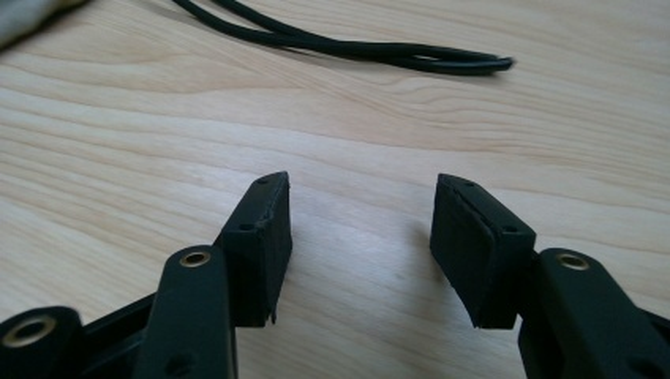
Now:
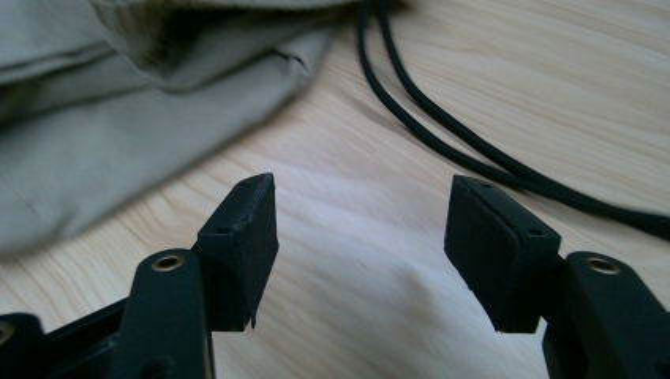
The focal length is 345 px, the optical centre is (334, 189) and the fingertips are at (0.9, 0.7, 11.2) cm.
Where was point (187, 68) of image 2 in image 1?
out of view
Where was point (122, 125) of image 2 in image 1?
out of view
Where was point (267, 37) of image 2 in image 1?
out of view
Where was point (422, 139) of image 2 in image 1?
[208, 24]
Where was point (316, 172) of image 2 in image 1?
[100, 63]
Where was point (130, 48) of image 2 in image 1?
out of view
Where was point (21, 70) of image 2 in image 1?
out of view
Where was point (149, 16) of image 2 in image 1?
out of view
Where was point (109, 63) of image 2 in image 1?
out of view
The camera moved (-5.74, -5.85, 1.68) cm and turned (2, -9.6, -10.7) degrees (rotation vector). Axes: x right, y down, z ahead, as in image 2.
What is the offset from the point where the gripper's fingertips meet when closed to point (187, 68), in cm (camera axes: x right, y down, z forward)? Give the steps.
Same point in image 1: out of view, so can't triangulate
Depth: about 17.4 cm
Right of the camera = (x - centre x) * depth / focal length = (187 - 334) * 17.4 / 345 = -7.4 cm
Down from the camera = (y - centre y) * depth / focal length = (68 - 189) * 17.4 / 345 = -6.1 cm
Offset = (right, down, depth) - fingertips = (-7.4, -6.1, 17.4) - (0.9, 0.7, 11.2) = (-8.3, -6.8, 6.2) cm
Between the fingers? no
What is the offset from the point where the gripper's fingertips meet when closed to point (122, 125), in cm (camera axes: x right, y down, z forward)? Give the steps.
Same point in image 1: out of view, so can't triangulate
Depth: about 16.3 cm
Right of the camera = (x - centre x) * depth / focal length = (122 - 334) * 16.3 / 345 = -10.0 cm
Down from the camera = (y - centre y) * depth / focal length = (125 - 189) * 16.3 / 345 = -3.0 cm
Offset = (right, down, depth) - fingertips = (-10.0, -3.0, 16.3) - (0.9, 0.7, 11.2) = (-10.9, -3.7, 5.1) cm
Between the fingers? no
